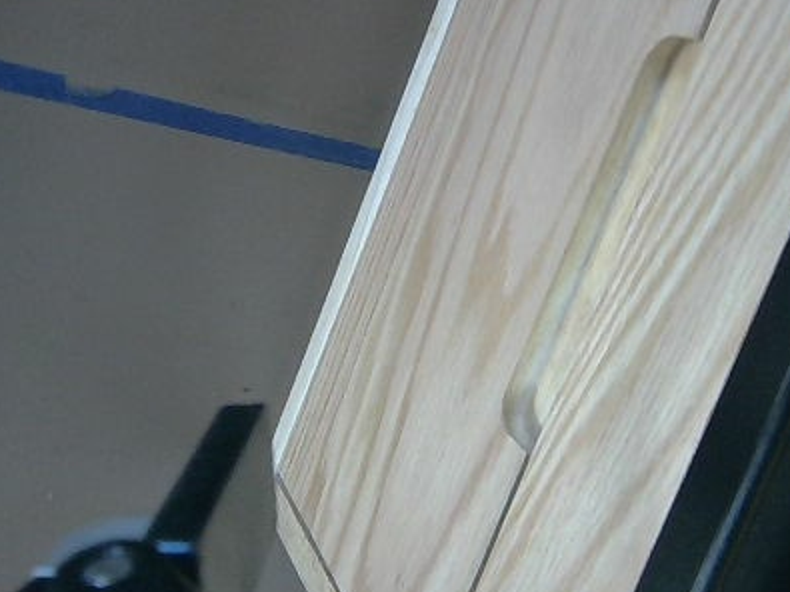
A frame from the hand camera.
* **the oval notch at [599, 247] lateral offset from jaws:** 1.8 centimeters right
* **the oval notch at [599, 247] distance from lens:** 25.7 centimeters
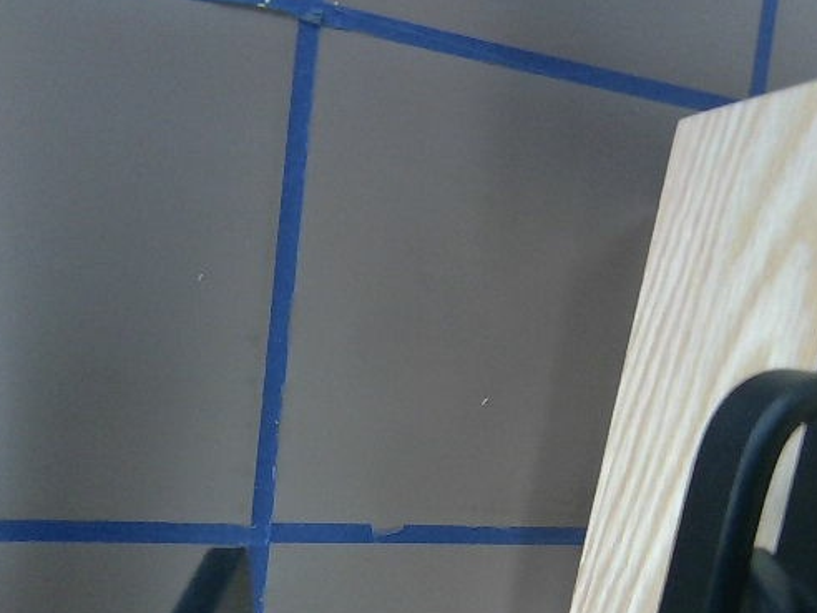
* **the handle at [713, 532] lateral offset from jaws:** 3.9 centimeters right
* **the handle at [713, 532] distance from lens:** 13.5 centimeters
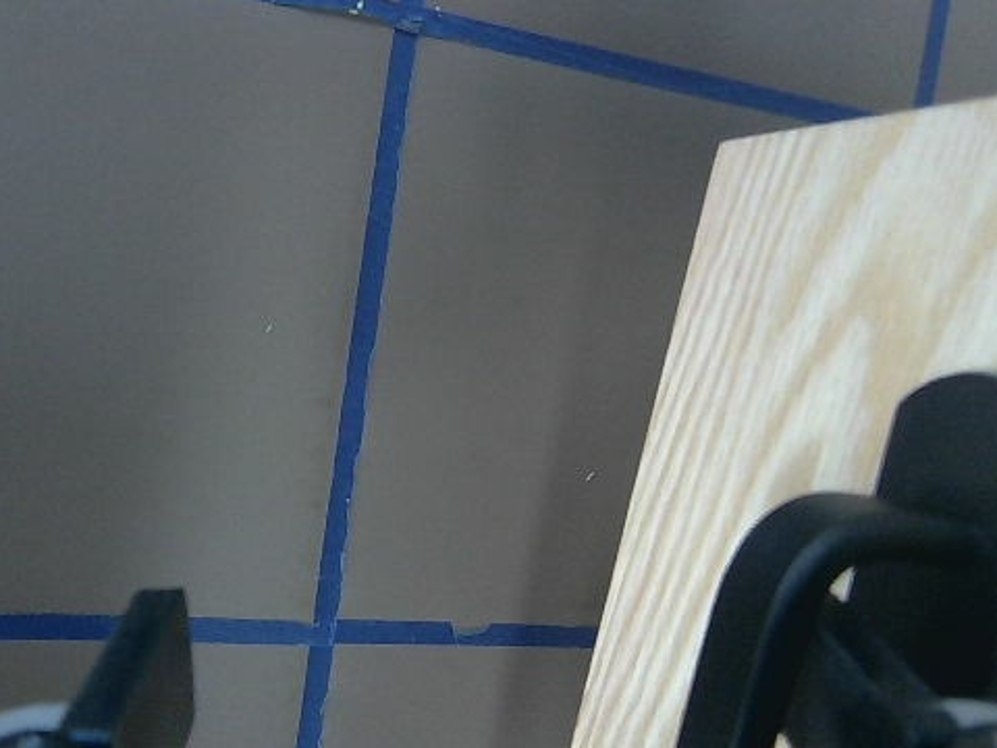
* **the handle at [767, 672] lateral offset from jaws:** 3.7 centimeters right
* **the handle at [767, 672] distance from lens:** 13.0 centimeters
